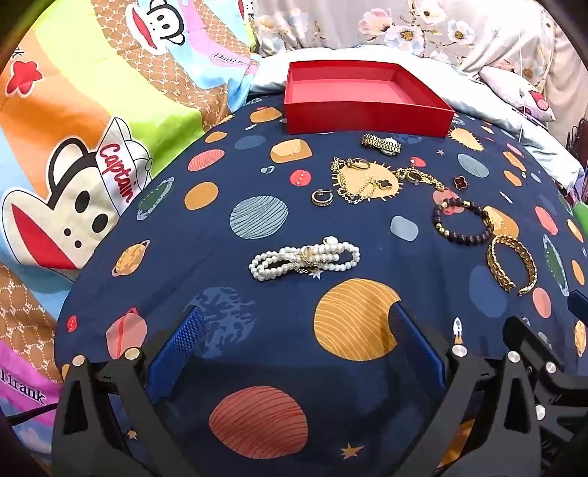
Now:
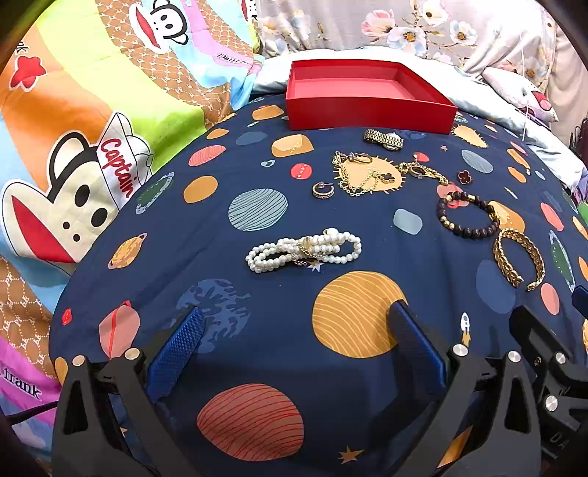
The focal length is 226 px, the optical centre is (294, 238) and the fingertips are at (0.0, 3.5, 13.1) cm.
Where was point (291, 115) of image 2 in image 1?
[290, 118]
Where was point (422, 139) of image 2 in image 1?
[418, 143]
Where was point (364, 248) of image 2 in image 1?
[362, 257]
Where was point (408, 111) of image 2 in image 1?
[405, 115]
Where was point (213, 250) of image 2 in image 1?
[217, 258]
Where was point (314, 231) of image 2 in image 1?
[315, 239]
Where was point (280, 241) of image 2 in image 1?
[282, 251]
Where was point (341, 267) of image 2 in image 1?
[341, 274]
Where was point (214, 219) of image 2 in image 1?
[216, 227]
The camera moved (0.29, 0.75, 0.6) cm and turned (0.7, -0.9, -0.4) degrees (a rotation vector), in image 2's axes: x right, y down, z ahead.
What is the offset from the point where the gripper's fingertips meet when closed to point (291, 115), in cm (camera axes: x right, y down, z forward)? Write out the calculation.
Same point in image 1: (290, 118)
Lens distortion: too large to triangulate
Depth by eye: about 25.8 cm
Right of the camera: about -0.3 cm
Down from the camera: about -15.8 cm
Offset = (right, down, depth) - fingertips = (-0.3, -15.8, 25.8) - (0.0, 3.5, 13.1) = (-0.3, -19.3, 12.7) cm
Between the fingers? no
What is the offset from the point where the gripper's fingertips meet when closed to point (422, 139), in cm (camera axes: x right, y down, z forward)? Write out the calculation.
Same point in image 1: (418, 143)
Lens distortion: too large to triangulate
Depth by eye: about 23.1 cm
Right of the camera: about 16.0 cm
Down from the camera: about -12.5 cm
Offset = (right, down, depth) - fingertips = (16.0, -12.5, 23.1) - (0.0, 3.5, 13.1) = (16.0, -16.0, 10.0) cm
Between the fingers? no
